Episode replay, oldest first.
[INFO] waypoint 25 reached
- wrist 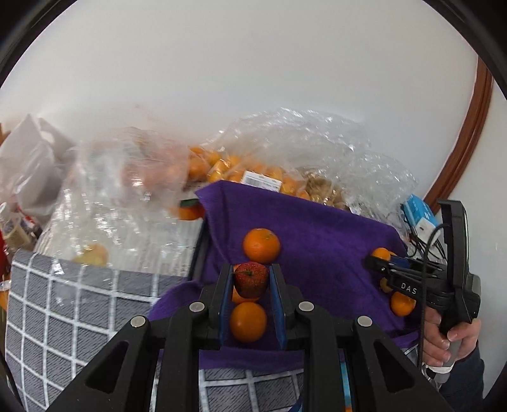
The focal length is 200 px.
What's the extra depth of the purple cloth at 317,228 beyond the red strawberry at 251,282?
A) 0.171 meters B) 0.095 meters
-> A
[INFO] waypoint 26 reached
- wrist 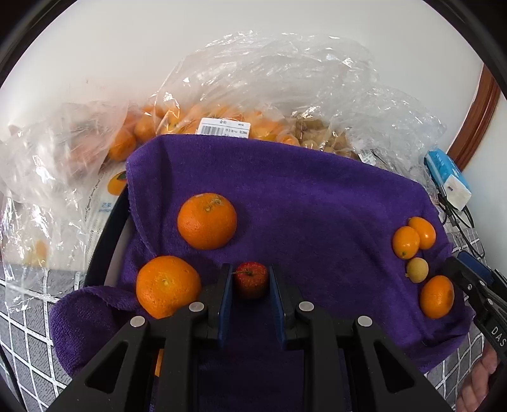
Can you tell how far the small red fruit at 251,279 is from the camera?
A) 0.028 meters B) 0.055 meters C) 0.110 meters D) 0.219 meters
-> C
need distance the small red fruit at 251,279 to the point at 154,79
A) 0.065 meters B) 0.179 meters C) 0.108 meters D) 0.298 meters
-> D
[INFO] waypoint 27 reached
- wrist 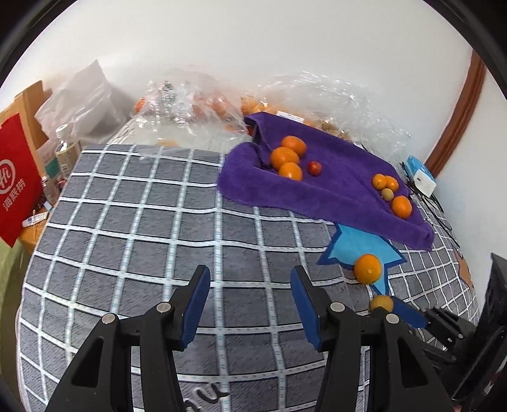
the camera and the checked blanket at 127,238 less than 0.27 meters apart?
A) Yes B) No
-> A
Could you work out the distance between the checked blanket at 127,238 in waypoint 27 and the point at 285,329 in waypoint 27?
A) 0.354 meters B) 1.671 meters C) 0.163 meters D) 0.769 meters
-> C
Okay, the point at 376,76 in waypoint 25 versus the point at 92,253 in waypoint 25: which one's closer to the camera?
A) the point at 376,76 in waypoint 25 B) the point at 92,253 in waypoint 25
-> B
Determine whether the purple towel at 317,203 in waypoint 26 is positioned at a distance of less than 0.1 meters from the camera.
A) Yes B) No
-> B
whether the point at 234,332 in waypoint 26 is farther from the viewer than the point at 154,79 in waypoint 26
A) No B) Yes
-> A
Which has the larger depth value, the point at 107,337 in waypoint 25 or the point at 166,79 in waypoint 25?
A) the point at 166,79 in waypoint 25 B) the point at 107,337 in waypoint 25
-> A
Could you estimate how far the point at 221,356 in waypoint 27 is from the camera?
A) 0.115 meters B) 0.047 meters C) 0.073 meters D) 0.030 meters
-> A
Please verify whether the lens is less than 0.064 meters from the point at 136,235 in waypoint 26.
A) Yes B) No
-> B
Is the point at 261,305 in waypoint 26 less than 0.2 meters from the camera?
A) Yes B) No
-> A
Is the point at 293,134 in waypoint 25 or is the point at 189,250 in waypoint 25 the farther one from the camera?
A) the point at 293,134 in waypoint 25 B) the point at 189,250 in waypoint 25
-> A
